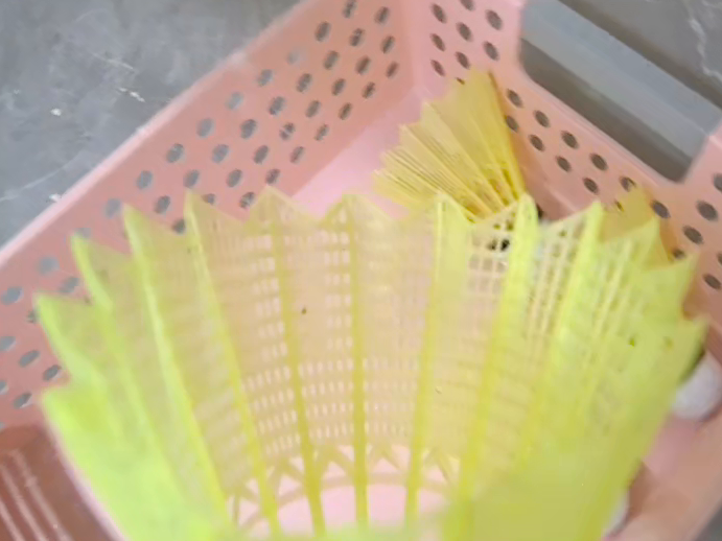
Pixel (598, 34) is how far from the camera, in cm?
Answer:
25.2 centimetres.
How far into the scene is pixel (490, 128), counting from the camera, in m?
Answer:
0.287 metres.
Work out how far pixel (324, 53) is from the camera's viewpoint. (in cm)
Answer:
29.4 centimetres.
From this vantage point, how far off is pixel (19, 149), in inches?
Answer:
14.7 inches.
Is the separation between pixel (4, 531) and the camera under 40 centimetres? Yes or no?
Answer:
Yes.
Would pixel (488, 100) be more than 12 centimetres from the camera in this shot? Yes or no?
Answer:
Yes.
